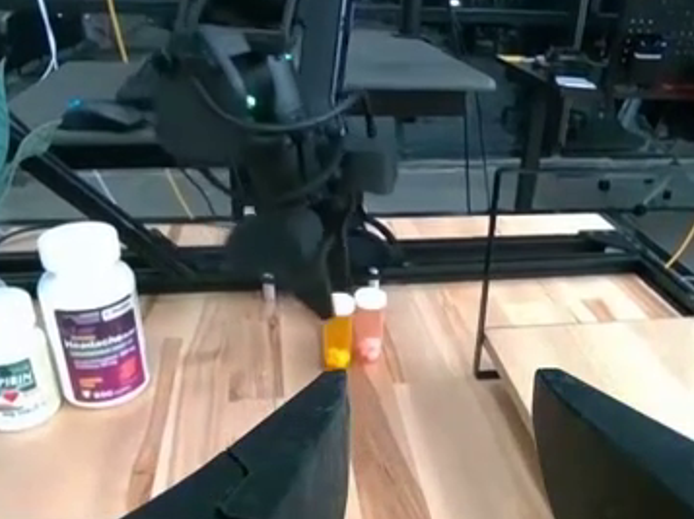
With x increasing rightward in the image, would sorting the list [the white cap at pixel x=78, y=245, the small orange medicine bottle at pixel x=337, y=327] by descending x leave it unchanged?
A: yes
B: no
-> B: no
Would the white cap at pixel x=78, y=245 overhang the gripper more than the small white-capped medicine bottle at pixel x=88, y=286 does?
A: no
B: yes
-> A: no
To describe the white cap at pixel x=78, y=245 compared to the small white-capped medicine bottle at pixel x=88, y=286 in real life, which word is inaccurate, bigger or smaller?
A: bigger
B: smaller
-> A: bigger
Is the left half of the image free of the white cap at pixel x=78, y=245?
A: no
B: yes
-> A: no
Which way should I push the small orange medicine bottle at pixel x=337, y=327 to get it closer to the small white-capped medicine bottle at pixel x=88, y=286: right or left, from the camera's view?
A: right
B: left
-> B: left
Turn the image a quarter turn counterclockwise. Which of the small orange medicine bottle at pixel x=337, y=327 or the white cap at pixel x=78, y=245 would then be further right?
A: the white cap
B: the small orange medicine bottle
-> B: the small orange medicine bottle
